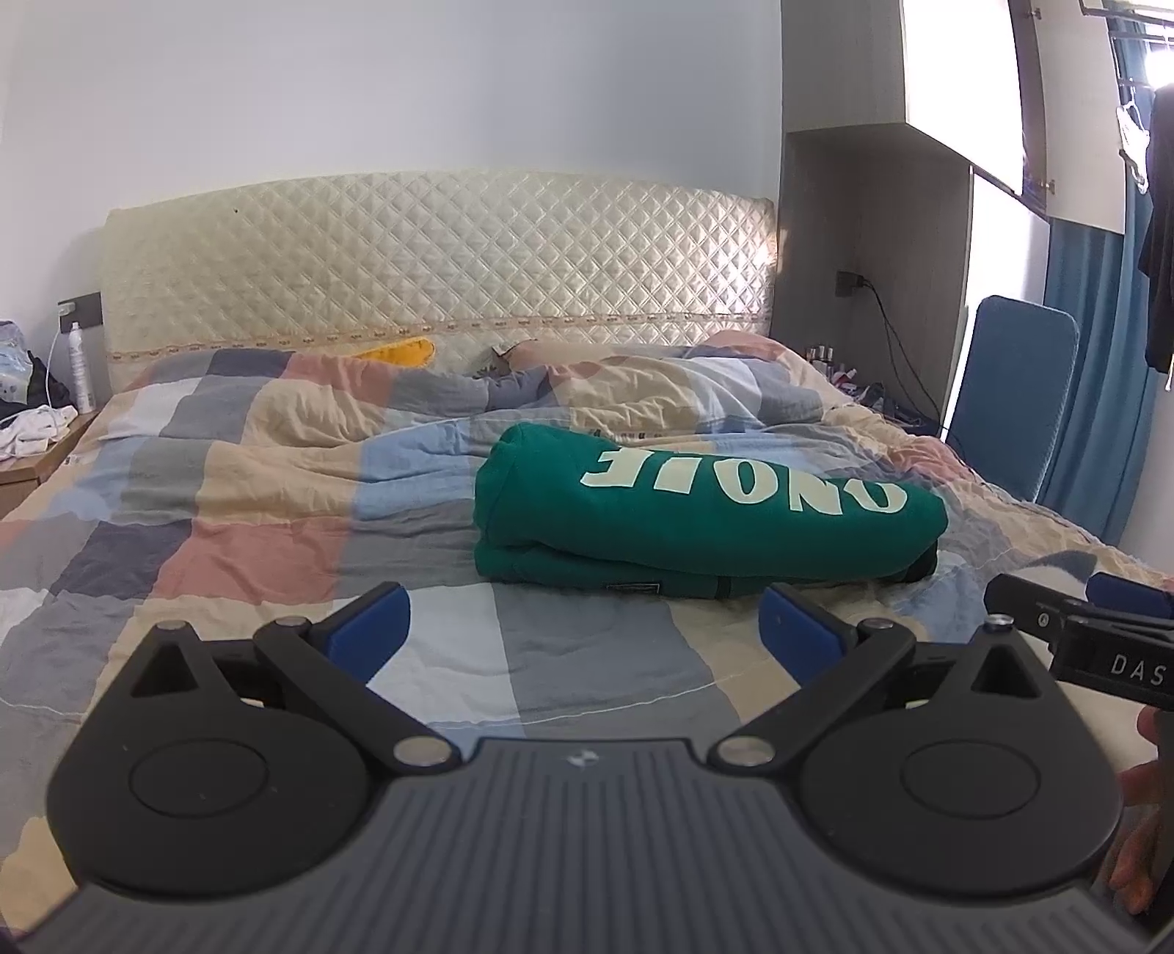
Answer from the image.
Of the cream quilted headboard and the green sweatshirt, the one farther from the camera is the cream quilted headboard.
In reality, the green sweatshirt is 144mm wide.
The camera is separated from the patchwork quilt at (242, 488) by 636mm.
